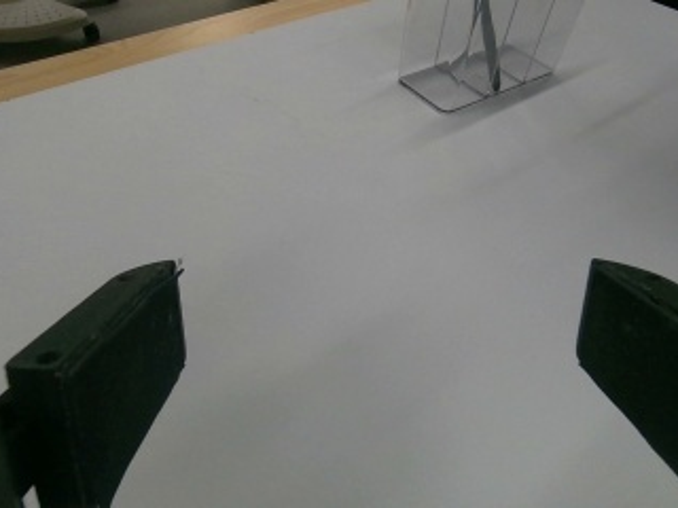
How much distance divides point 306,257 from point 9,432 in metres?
0.190

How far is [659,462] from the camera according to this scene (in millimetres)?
184

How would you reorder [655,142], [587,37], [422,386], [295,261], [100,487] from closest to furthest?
1. [100,487]
2. [422,386]
3. [295,261]
4. [655,142]
5. [587,37]

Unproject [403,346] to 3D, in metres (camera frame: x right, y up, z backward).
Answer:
(0.030, -0.043, -0.213)

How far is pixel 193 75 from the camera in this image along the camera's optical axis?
1.187 ft

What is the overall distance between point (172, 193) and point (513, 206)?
0.205 meters

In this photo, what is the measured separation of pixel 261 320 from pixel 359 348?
0.158ft

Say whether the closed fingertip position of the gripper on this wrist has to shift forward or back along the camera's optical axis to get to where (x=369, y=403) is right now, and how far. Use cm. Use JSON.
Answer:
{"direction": "forward", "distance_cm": 8.2}

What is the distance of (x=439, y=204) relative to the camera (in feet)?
0.903

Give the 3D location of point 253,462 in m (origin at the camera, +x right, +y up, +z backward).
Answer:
(-0.033, -0.081, -0.178)

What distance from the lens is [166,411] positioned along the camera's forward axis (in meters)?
0.189

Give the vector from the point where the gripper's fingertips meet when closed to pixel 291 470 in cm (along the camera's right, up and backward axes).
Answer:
(-2.6, -7.6, -6.3)

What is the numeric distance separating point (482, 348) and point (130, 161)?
23.8cm

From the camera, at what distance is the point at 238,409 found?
191 mm

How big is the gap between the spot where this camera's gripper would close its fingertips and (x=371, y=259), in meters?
0.133

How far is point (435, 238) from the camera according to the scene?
0.845 ft

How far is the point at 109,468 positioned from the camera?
2.74 inches

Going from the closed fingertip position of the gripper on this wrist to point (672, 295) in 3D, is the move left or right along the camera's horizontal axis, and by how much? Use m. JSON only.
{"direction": "right", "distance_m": 0.048}

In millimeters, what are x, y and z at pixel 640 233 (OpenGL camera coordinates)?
(174, 12, -265)

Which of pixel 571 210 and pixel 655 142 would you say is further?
pixel 655 142

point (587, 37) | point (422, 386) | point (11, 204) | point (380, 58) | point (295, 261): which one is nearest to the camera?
point (422, 386)

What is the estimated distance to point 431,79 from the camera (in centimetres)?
33.2

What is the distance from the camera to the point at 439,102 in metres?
0.335

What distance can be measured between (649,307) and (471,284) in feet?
0.529

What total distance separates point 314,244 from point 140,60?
28.7 cm

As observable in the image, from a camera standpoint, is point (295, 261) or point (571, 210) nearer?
point (295, 261)

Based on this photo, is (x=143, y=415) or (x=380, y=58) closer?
(x=143, y=415)
